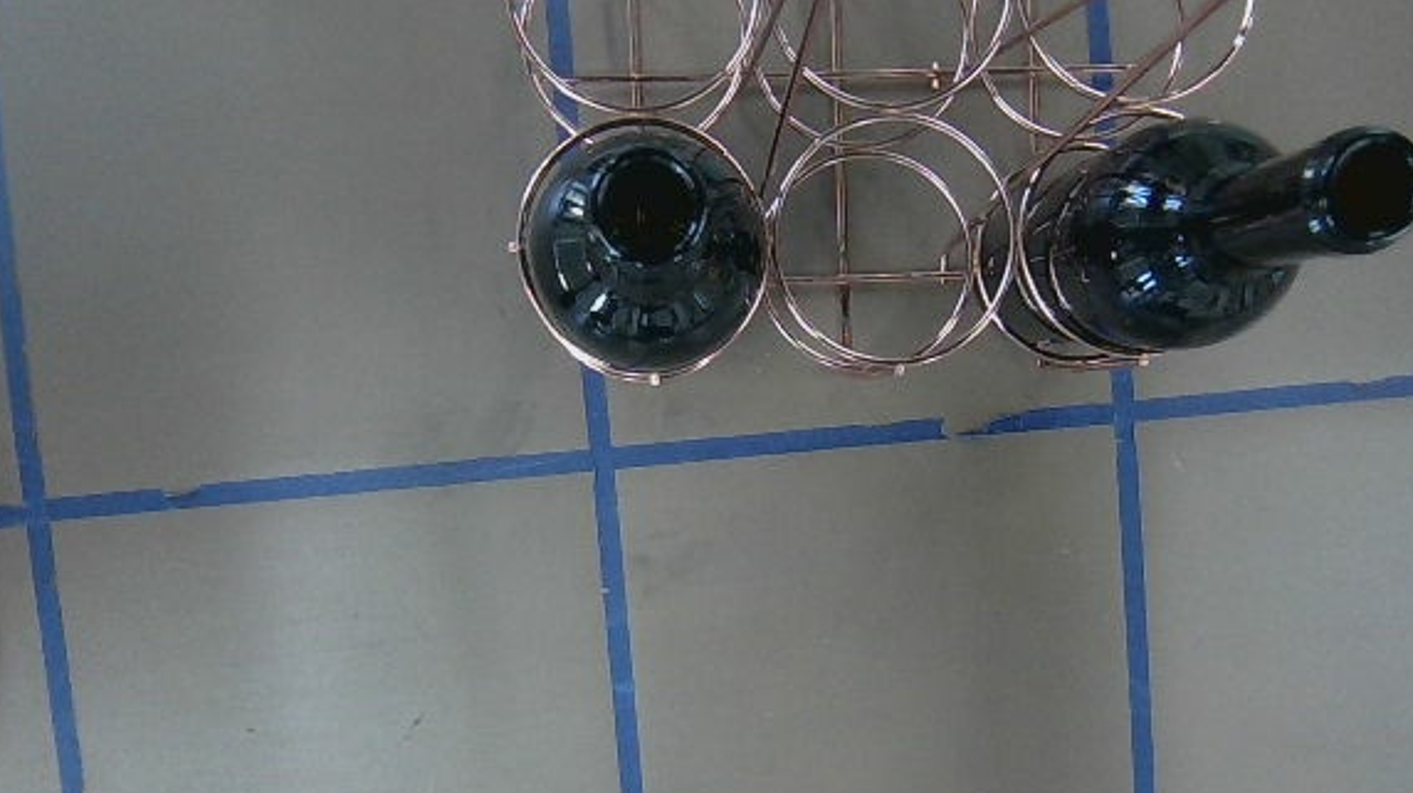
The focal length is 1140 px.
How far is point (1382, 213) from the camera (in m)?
0.261
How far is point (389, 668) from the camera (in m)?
0.509
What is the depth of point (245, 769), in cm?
50.8
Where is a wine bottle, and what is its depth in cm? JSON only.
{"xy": [1182, 228], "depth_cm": 33.3}
